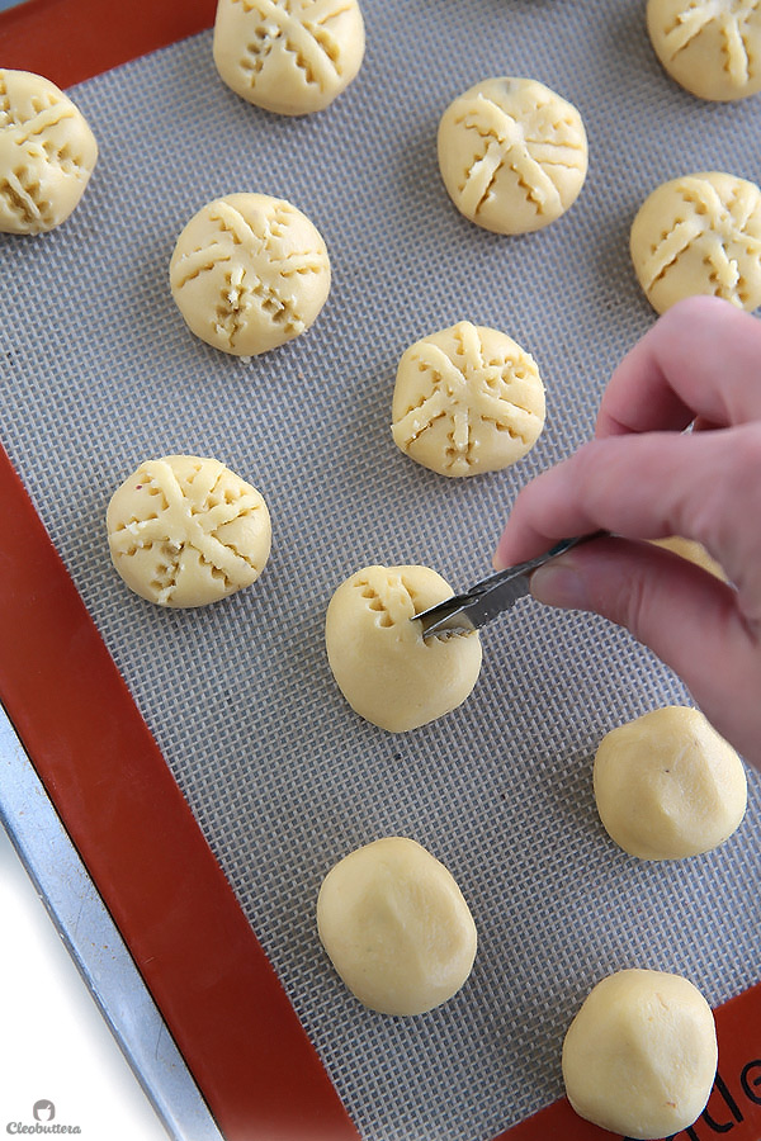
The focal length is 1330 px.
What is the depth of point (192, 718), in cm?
30.7
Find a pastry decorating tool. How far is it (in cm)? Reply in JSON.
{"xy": [490, 595], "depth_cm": 27.0}
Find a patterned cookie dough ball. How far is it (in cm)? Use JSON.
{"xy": [396, 648], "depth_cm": 29.7}
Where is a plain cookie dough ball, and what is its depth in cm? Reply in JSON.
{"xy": [396, 927], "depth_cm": 29.0}
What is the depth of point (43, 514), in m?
0.31
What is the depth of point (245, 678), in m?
0.31
